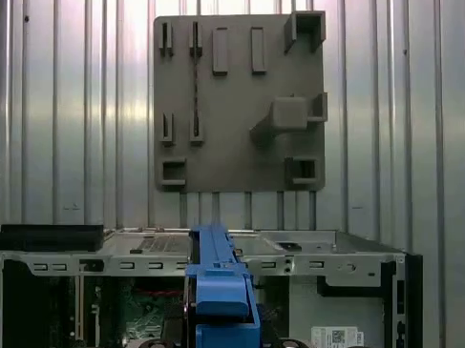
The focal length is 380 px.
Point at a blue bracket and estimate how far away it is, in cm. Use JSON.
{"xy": [227, 343], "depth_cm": 12.4}
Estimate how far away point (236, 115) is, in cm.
46.4
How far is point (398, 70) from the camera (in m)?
0.47
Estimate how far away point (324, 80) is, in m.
0.47
